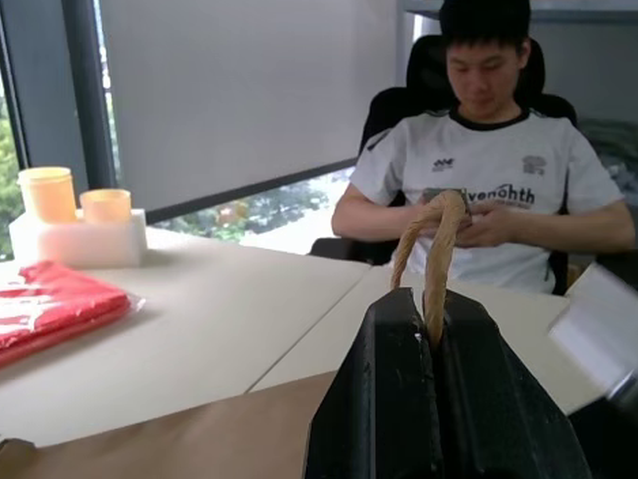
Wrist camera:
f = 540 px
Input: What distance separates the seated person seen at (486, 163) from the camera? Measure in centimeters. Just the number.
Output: 105.7
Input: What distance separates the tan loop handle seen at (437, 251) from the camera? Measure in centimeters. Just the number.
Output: 8.1
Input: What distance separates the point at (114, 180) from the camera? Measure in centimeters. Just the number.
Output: 105.7
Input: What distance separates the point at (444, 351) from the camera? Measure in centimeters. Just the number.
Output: 7.1
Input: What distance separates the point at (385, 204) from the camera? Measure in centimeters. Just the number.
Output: 117.8
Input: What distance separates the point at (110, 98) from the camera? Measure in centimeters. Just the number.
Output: 103.8
